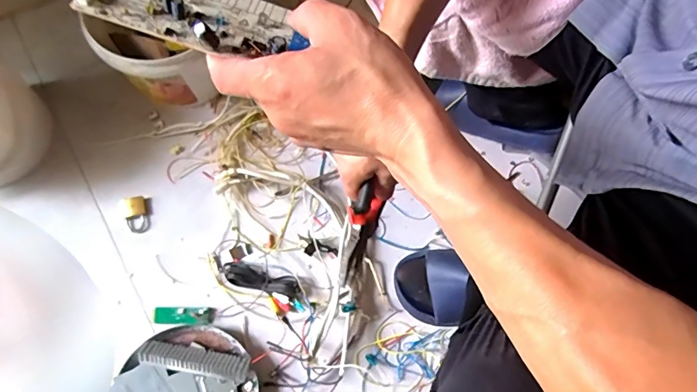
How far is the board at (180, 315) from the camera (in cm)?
68.6
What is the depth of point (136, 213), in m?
0.731
